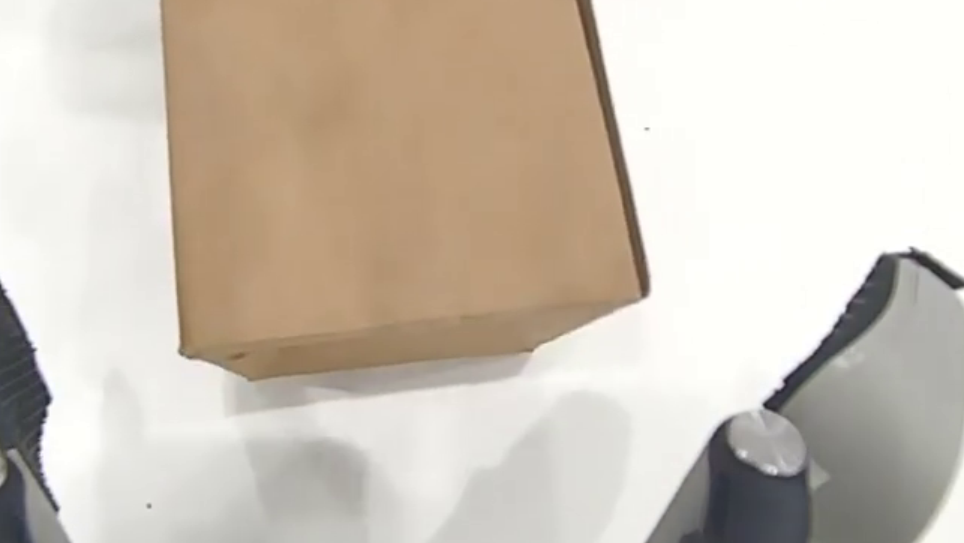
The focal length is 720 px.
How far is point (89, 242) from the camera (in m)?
0.210
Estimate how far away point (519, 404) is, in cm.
19.9
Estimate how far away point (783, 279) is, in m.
0.210
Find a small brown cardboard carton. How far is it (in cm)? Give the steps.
Position in the image: (398, 174)
Endpoints: (167, 108), (604, 79)
Size in pixels = √((604 - 167)² + (108 - 79)²) = 438 px
True size ≈ 8.0 cm
Depth = focal length · true size / size in pixels = 720 · 8.0 / 438 = 13.2 cm
